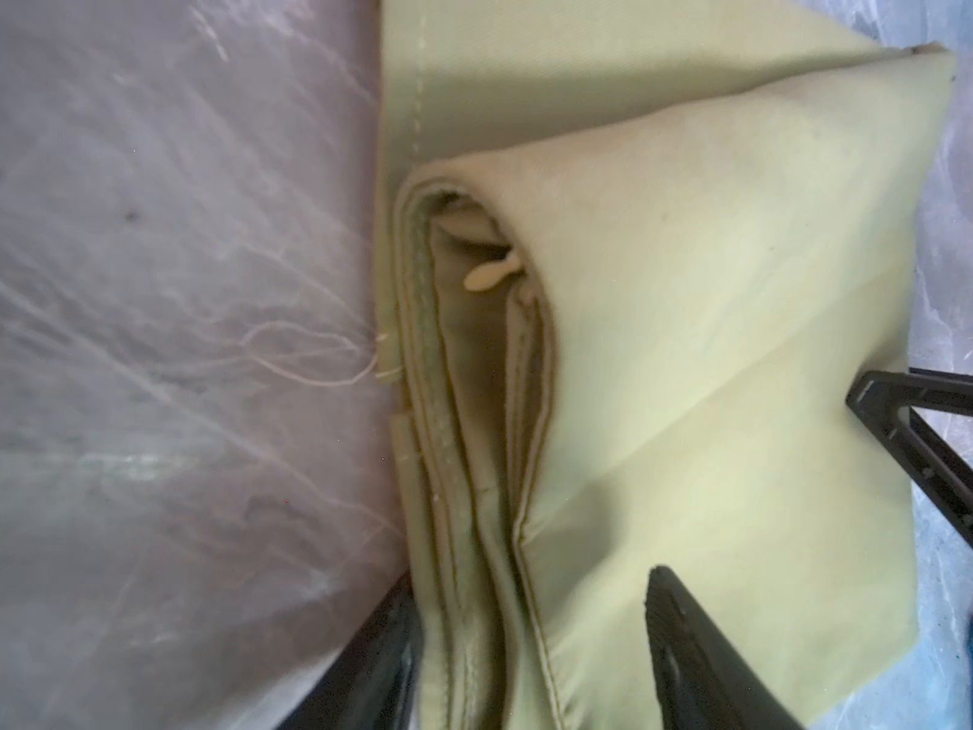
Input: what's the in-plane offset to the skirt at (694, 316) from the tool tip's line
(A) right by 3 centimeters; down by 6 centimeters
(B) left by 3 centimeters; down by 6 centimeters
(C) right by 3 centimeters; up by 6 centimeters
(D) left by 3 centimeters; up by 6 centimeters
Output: C
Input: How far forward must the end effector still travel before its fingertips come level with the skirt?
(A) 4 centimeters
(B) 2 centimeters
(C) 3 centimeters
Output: B
